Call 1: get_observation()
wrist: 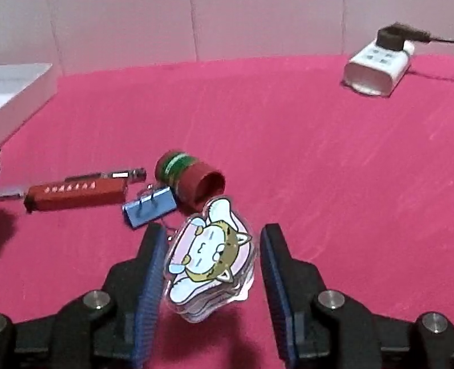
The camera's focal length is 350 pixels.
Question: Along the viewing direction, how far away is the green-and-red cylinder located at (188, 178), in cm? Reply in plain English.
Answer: That's 21.5 cm.

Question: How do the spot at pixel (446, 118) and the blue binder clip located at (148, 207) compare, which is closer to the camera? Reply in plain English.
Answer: The blue binder clip located at (148, 207) is in front.

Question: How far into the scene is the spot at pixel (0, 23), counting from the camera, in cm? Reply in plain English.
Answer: About 38.3 cm from the camera.

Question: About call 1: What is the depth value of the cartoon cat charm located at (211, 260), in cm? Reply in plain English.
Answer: Roughly 10.7 cm from the viewpoint.

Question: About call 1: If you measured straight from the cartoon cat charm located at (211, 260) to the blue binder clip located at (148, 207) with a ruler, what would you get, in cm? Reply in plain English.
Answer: 12.0 cm or so.

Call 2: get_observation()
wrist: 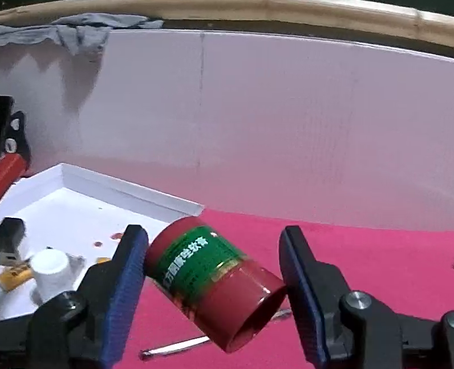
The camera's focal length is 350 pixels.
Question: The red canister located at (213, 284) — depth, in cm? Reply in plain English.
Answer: Roughly 9.6 cm.

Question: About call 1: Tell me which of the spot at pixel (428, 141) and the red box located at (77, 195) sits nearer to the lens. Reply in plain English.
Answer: The closer one is the red box located at (77, 195).

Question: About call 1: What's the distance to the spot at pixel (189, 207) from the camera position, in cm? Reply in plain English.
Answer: Somewhere near 23.0 cm.

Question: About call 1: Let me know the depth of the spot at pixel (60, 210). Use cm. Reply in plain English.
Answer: Maybe 23.4 cm.

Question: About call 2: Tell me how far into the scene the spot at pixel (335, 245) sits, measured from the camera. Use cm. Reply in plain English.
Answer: I'd estimate 43.0 cm.

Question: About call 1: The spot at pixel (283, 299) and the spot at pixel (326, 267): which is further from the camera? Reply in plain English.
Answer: The farther one is the spot at pixel (326, 267).

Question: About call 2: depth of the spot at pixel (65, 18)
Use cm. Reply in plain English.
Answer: I'd say 44.2 cm.

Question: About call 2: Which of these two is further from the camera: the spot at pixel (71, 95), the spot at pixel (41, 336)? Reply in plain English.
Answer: The spot at pixel (71, 95) is more distant.

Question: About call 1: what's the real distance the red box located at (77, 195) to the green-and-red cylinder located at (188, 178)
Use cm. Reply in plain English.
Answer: Close to 8.3 cm.

